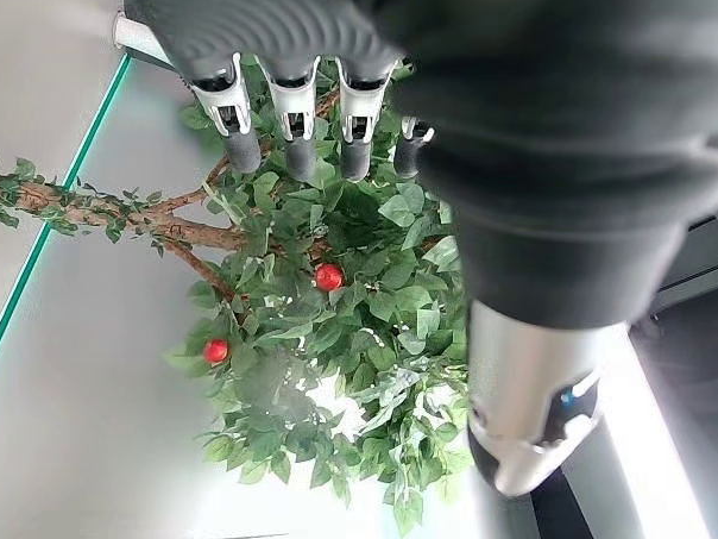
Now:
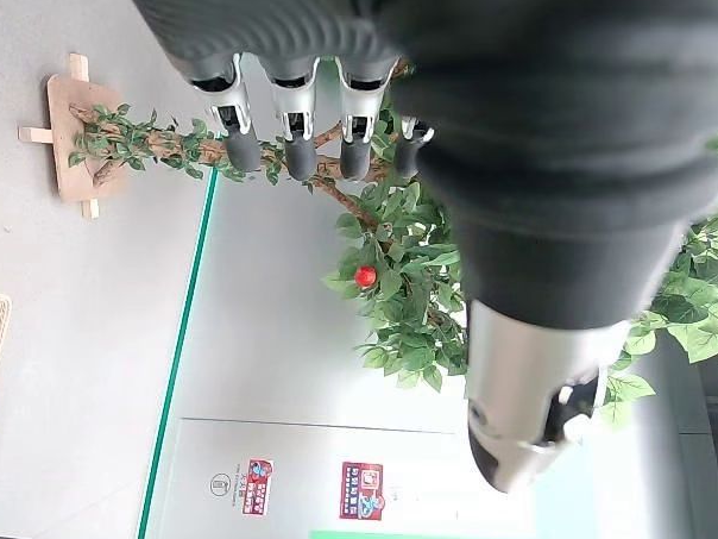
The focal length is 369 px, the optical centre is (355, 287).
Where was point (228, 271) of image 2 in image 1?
[41, 344]
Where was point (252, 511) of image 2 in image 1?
out of view
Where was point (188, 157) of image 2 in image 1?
[1, 200]
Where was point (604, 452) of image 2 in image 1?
[450, 534]
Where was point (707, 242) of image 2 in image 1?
hidden
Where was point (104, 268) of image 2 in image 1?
out of view
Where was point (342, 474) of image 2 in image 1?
out of view
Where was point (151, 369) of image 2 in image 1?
out of view
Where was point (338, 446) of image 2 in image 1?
out of view
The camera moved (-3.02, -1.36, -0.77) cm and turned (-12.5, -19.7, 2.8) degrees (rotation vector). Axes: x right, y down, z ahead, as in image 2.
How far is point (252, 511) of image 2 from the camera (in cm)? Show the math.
Same point in image 1: out of view, so can't triangulate
Depth ≈ 115.1 cm
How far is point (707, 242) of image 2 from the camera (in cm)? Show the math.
Same point in image 1: hidden, so can't triangulate
Depth ≈ 56.1 cm
